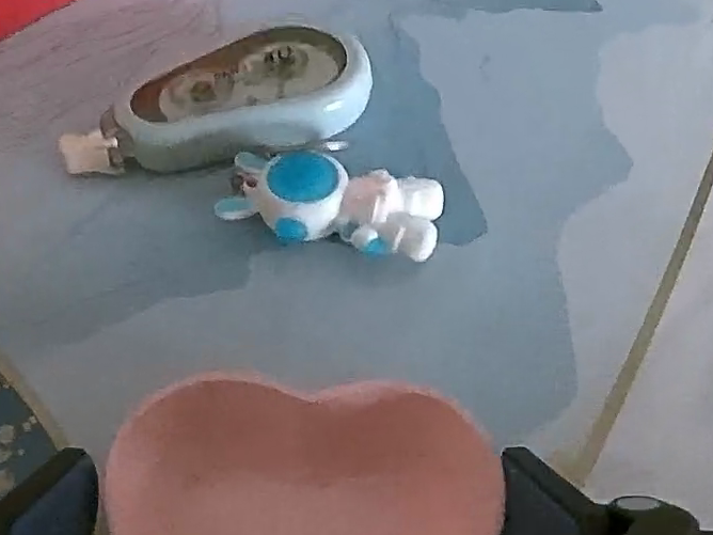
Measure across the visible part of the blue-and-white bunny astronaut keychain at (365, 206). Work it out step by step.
Real size ≈ 5.5 cm
Opposite edges: (235, 187), (438, 217)
Size in pixels = √((438 − 235)² + (217 − 187)²) = 205 px
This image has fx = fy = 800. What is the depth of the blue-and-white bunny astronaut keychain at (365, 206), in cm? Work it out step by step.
Depth = focal length × real size / size in pixels = 800 × 5.5 / 205 = 21.5 cm
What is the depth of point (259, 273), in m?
0.211
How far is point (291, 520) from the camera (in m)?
0.148
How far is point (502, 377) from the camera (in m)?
0.188
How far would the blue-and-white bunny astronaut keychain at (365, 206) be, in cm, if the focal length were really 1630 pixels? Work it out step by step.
Depth = focal length × real size / size in pixels = 1630 × 5.5 / 205 = 43.7 cm
